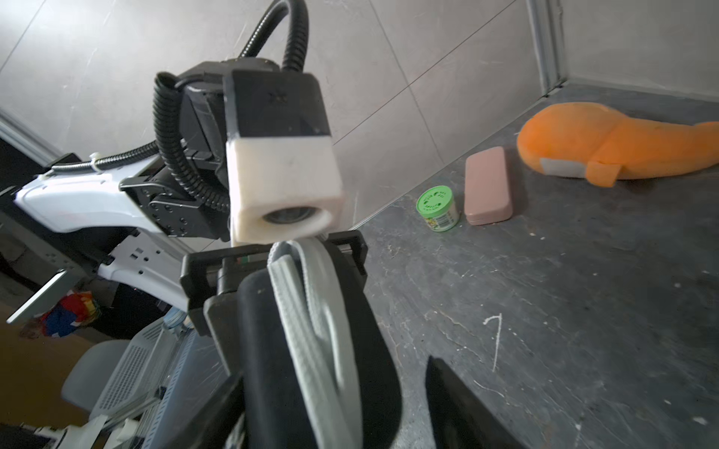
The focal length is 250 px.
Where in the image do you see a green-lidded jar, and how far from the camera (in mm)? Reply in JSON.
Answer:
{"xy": [437, 206], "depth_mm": 450}

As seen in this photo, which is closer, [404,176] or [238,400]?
[238,400]

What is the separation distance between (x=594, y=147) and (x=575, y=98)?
9.58 inches

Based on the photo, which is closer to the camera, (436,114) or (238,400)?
(238,400)

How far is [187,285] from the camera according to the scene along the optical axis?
13.8cm

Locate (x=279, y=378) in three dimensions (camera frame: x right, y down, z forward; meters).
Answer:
(-0.018, 0.039, 0.068)

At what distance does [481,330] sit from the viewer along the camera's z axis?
1.078 feet

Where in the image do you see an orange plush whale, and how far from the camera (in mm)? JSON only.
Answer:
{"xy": [603, 143], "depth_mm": 318}

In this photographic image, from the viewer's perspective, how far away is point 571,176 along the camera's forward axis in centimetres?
35.4

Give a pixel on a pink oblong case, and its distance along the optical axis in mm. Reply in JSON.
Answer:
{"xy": [487, 186], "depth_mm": 437}

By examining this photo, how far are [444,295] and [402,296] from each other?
0.241 ft

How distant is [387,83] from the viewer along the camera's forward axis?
56.4 cm

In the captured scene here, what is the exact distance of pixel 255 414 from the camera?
6.7cm

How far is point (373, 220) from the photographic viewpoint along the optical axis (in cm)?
62.9

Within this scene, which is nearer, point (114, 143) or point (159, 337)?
point (114, 143)

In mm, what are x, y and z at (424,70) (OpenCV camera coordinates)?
(174, -321, 557)

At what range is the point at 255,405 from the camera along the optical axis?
67 mm

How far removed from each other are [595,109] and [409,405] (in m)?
0.447

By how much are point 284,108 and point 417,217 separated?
492 mm

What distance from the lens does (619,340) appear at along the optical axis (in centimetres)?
24.9
